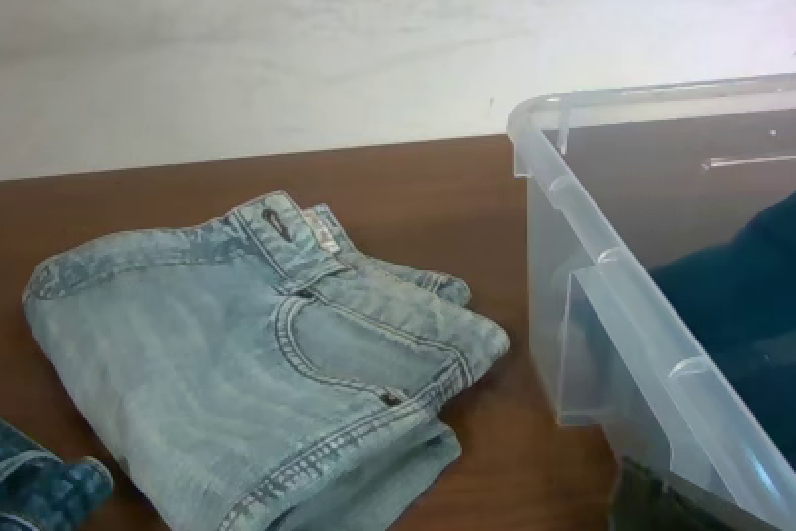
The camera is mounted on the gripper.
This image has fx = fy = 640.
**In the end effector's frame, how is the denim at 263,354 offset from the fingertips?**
left by 20 mm, then down by 115 mm, then forward by 209 mm

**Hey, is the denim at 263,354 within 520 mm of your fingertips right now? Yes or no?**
yes

